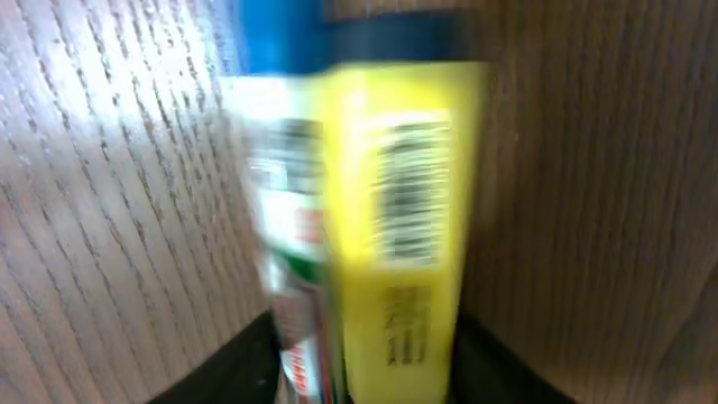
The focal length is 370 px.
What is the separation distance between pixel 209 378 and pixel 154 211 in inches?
1.70

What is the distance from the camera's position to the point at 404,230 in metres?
0.06

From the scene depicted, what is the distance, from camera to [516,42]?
70mm

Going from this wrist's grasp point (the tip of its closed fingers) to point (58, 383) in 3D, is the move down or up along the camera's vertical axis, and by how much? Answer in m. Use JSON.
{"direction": "down", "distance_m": 0.019}

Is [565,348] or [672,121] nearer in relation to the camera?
[672,121]

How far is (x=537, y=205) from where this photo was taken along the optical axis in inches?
3.25

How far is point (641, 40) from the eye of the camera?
70 millimetres

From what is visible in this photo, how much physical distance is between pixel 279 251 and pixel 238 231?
2.3 cm

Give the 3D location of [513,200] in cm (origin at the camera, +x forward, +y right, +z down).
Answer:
(8.2, 3.4, -0.1)

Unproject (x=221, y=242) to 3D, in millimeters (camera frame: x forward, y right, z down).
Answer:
(88, -34, 10)

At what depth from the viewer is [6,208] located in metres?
0.09

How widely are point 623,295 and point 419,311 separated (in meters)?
0.06

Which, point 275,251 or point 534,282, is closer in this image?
point 275,251

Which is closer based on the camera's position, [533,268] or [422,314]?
[422,314]

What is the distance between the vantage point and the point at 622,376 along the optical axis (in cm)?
10.2

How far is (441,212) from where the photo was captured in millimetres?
60

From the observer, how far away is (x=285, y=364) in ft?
0.27

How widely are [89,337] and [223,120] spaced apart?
75 millimetres

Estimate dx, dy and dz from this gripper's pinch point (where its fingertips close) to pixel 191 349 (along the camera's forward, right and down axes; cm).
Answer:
(0.5, -4.6, 0.7)

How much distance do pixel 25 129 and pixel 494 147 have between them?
10.1cm

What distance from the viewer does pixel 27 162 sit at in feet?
0.26

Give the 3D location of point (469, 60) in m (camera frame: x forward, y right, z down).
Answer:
(0.071, 0.021, -0.028)

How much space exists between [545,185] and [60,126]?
0.11m

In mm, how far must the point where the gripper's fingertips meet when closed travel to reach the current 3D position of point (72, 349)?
81

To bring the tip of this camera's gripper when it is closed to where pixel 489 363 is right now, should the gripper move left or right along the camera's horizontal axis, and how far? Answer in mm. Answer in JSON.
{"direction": "right", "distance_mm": 24}
